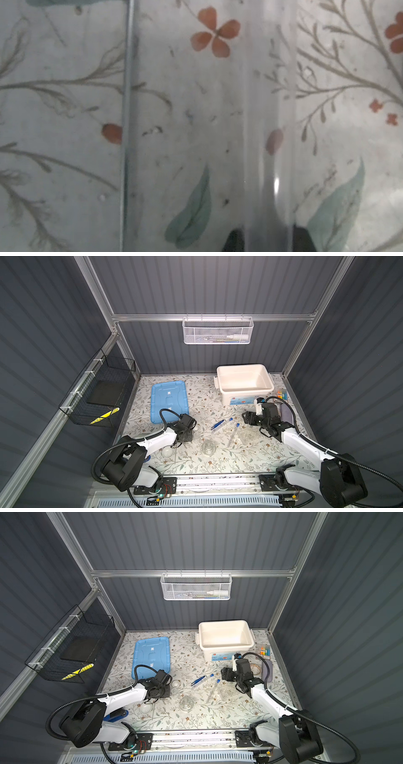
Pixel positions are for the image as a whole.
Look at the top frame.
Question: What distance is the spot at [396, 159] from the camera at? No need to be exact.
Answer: 9 cm

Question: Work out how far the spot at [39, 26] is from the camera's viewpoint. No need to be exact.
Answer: 10 cm

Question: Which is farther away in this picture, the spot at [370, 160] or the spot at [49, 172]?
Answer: the spot at [49, 172]

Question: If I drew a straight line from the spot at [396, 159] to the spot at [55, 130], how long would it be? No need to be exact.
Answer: 11 cm

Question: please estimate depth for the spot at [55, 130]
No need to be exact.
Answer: 11 cm

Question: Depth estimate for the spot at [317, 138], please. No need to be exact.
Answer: 9 cm

